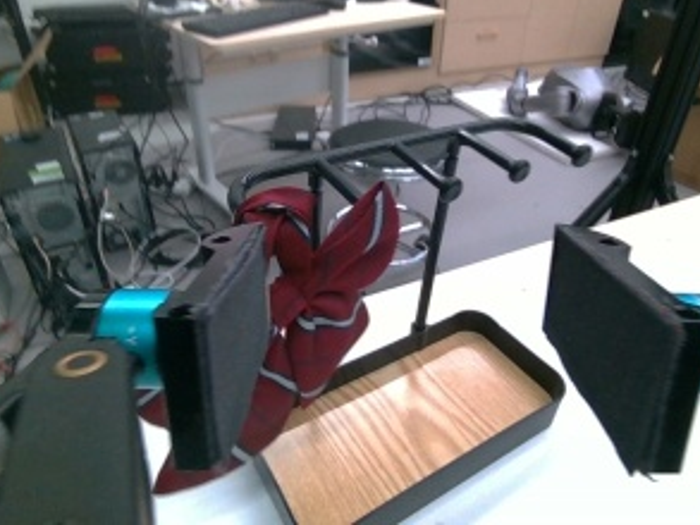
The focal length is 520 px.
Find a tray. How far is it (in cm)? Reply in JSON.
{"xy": [438, 402], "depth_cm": 36.0}
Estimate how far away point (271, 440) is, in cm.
25.0
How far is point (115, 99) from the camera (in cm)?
251.7
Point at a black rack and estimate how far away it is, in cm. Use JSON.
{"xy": [462, 137], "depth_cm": 29.1}
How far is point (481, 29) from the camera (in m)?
2.949
